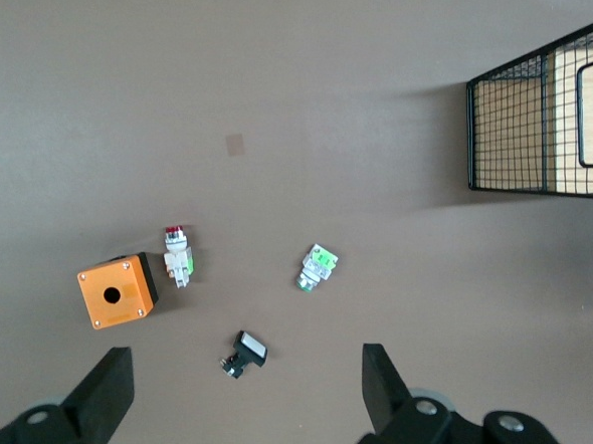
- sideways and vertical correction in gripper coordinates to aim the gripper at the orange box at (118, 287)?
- Left 19.2 centimetres and down 7.1 centimetres
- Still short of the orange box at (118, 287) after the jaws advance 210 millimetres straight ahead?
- Yes
